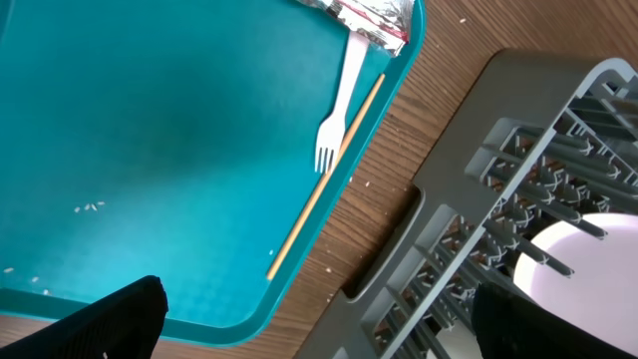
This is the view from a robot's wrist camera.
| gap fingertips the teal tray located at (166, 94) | 23.5 centimetres. |
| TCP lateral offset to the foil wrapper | Right by 4.4 centimetres. |
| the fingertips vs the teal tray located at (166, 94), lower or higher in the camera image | Lower. |
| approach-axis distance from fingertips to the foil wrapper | 20.7 centimetres. |
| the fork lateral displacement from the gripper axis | Right by 1.1 centimetres. |
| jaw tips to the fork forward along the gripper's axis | 22.2 centimetres. |
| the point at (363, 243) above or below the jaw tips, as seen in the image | Above. |
